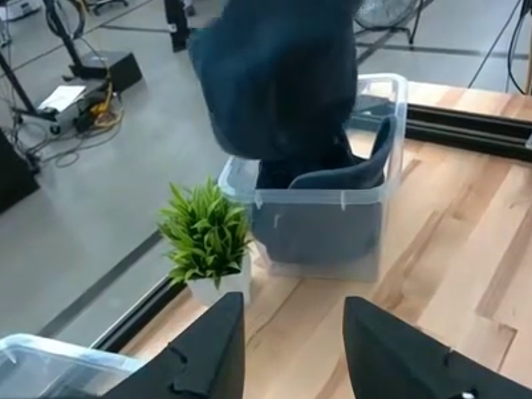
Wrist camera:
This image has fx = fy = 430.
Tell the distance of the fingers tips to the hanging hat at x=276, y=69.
31.0 cm

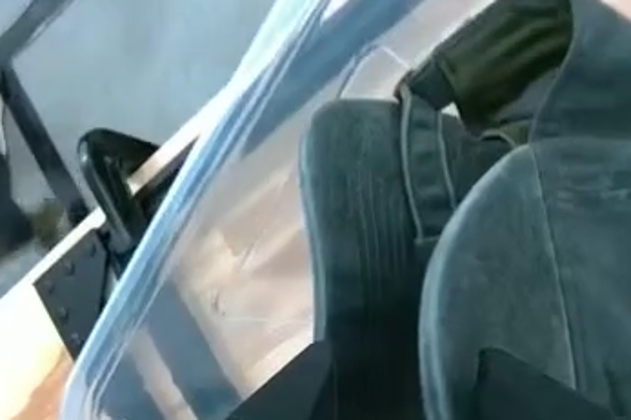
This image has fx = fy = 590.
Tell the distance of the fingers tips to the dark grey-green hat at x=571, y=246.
6.6 cm

